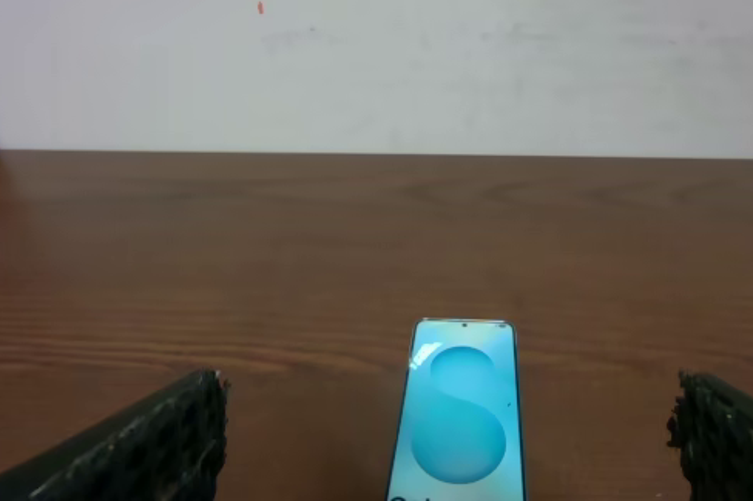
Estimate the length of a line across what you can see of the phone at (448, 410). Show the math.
Actual span ≈ 6.7 cm
Opposite edges: (401, 410), (519, 410)
Span in the image = 519 - 401 = 118 px
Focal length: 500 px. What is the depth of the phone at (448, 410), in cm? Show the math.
Depth = focal length · actual span / span in the image = 500 · 6.7 / 118 = 28.4 cm
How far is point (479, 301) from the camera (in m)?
0.38
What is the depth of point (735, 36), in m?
0.56
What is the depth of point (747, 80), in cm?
58.6
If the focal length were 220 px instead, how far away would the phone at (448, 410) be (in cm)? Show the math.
Depth = focal length · actual span / span in the image = 220 · 6.7 / 118 = 12.5 cm
